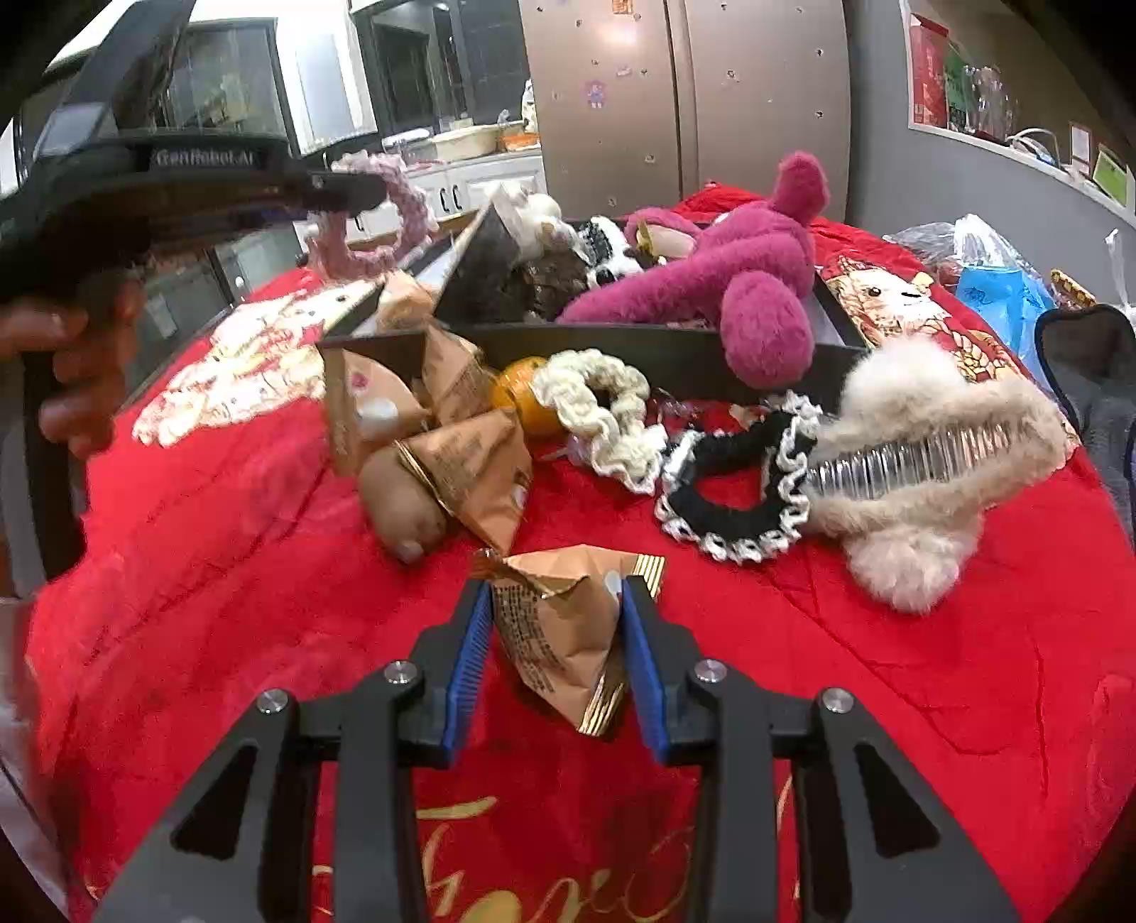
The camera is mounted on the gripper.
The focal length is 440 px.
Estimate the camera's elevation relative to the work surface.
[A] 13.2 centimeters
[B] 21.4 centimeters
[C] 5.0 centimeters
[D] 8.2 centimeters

[A]

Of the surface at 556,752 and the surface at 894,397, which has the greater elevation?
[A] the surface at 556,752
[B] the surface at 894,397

[B]

